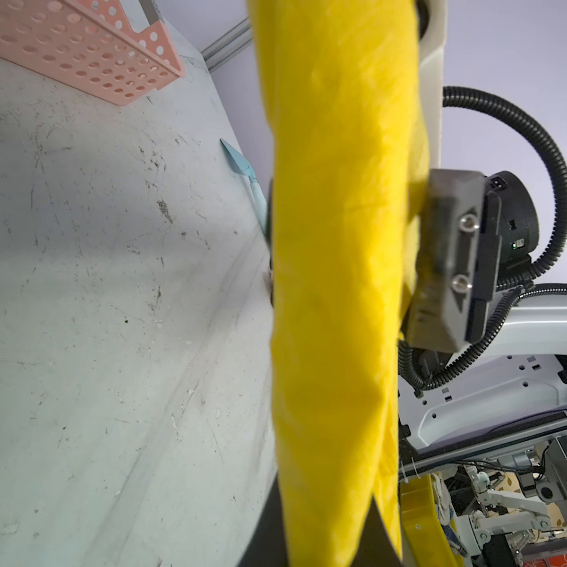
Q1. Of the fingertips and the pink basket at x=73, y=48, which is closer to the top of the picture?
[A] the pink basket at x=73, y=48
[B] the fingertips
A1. [A] the pink basket at x=73, y=48

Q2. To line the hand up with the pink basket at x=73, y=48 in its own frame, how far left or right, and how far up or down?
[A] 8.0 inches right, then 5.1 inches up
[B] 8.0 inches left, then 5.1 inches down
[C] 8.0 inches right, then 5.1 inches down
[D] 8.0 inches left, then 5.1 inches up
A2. [D] 8.0 inches left, then 5.1 inches up

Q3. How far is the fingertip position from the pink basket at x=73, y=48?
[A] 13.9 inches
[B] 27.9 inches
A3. [A] 13.9 inches

